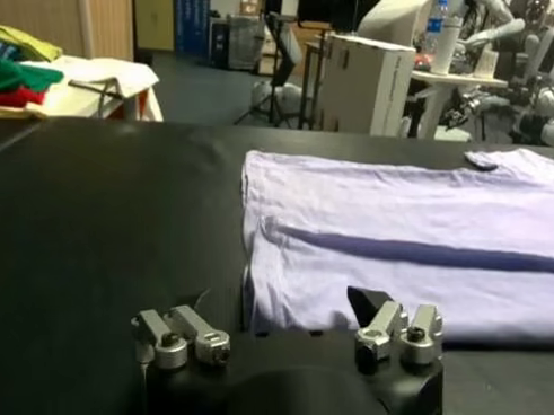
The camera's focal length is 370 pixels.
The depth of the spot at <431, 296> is 26.7 cm.
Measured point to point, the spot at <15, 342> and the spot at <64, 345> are 2.7 cm apart.
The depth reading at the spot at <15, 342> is 19.9 cm.
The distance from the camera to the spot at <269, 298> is 25.7 cm.
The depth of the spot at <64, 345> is 20.2 cm.
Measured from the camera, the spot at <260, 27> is 541.8 cm away.
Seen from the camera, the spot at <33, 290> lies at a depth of 23.5 cm.
